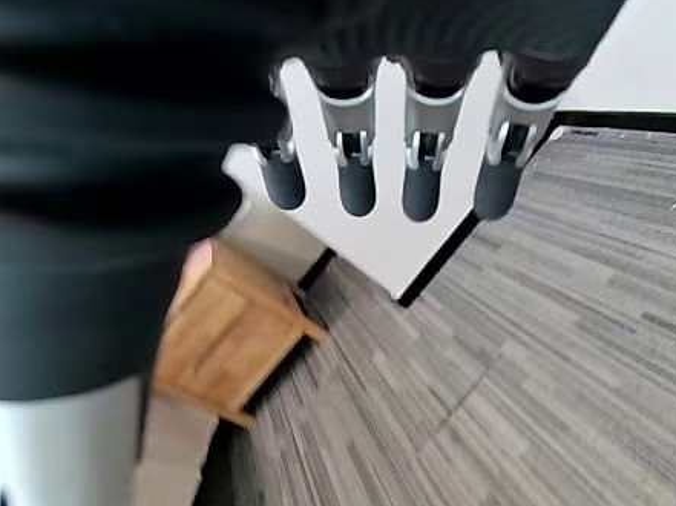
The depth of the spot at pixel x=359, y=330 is 128 centimetres.
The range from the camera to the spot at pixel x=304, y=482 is 106 centimetres.
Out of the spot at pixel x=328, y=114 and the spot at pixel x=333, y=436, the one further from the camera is the spot at pixel x=333, y=436.
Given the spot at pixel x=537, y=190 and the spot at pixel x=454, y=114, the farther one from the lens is the spot at pixel x=537, y=190.
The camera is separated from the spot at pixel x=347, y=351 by 126 centimetres.
